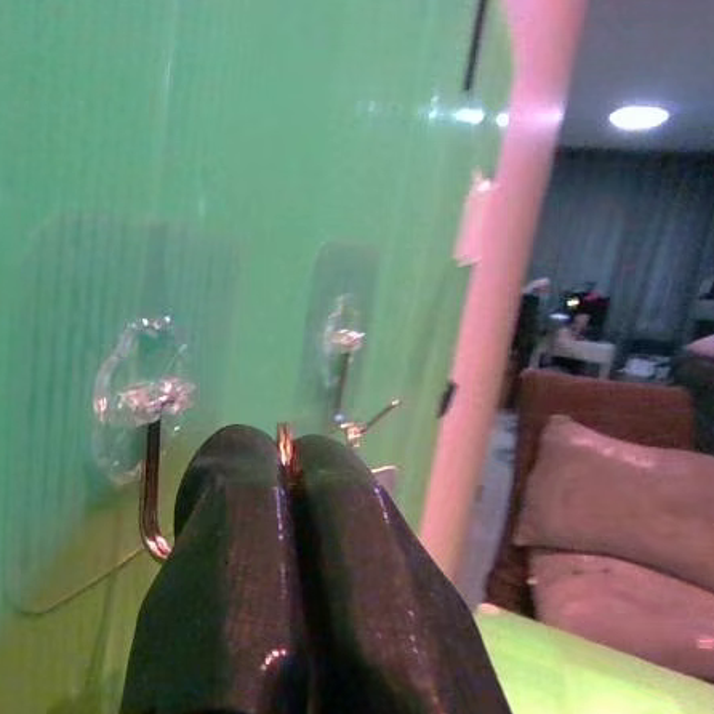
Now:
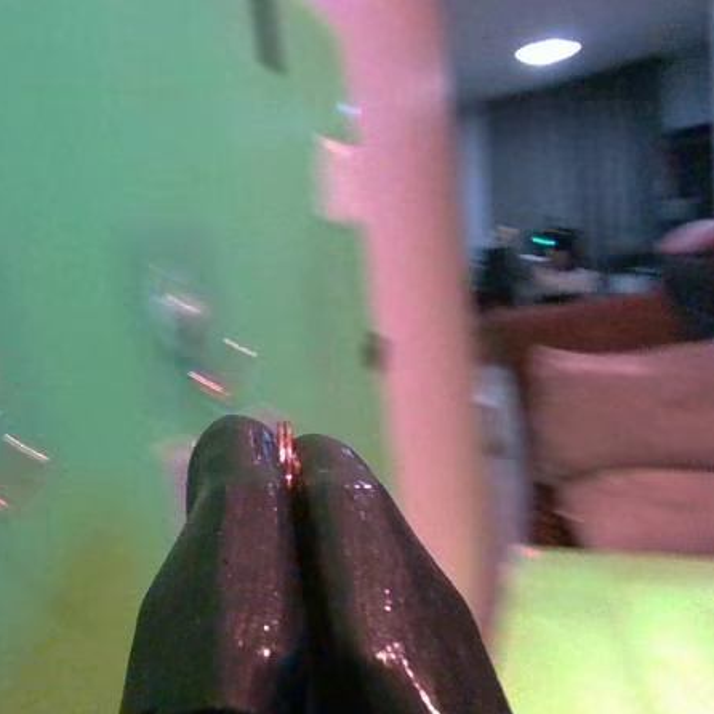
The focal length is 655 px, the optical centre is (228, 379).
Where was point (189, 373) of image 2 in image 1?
[330, 408]
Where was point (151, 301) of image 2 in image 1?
[321, 327]
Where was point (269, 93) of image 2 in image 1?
[456, 115]
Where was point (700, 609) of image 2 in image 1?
[641, 712]
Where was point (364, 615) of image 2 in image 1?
on the gripper
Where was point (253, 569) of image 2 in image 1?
on the gripper
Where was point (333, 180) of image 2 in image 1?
[469, 216]
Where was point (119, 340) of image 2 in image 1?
[288, 366]
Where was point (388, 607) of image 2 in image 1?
on the gripper
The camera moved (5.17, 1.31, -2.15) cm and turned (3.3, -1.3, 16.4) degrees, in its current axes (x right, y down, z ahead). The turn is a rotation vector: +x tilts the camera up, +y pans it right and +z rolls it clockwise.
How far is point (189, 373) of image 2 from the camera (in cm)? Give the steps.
Match in image 1: (330, 408)
Lens distortion: small
With the camera's turn undone = (330, 408) rotated by (-3.3, 1.3, -16.4) degrees = (355, 413)
Parallax in x = 355 − 189 = 166 px
Pixels from centre = 355 − 228 = 127 px
Depth = (focal length × move right − pixels from centre × move ahead) / parallax = (655 × 5.17 − 127 × (-2.15)) / 166 = (3386.35 − (-273.05)) / 166 = 3659.4 / 166 = 22.0 cm
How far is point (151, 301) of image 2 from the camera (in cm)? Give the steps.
Match in image 1: (321, 327)
Lens distortion: small
With the camera's turn undone = (321, 327) rotated by (-3.3, 1.3, -16.4) degrees = (322, 338)
Parallax in x = 322 − 151 = 171 px
Pixels from centre = 322 − 228 = 94 px
Depth = (focal length × move right − pixels from centre × move ahead) / parallax = (655 × 5.17 − 94 × (-2.15)) / 171 = (3386.35 − (-202.1)) / 171 = 3588.45 / 171 = 21.0 cm
